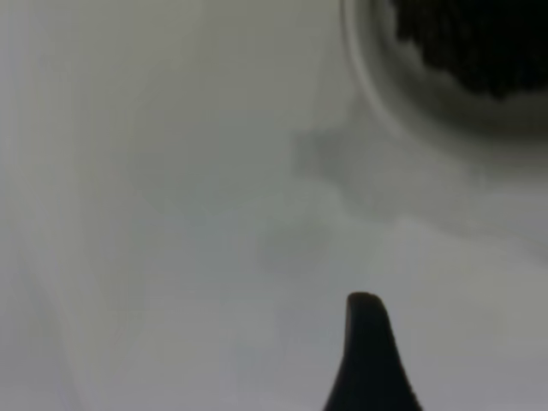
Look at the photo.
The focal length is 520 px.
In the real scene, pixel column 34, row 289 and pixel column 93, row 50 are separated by 0.158 m, point to point.
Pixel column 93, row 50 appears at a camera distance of 0.234 m.
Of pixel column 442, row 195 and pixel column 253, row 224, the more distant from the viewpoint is pixel column 253, row 224.
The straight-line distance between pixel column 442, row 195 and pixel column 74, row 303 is 0.220 m.
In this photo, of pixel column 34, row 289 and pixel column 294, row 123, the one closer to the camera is pixel column 294, row 123.
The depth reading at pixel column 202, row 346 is 0.291 m.
